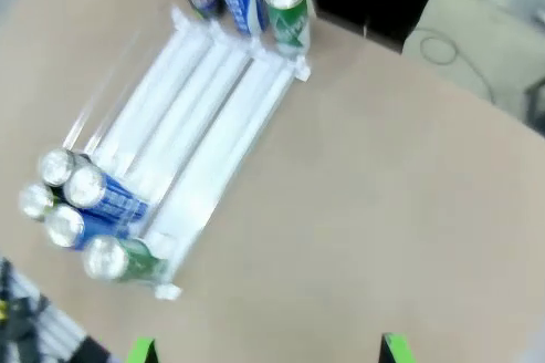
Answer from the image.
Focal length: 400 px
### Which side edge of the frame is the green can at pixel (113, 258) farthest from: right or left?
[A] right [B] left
A

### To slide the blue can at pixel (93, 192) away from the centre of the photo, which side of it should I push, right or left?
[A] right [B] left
A

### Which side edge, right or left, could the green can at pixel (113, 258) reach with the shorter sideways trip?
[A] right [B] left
B

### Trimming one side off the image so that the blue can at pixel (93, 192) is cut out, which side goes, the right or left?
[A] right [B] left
B

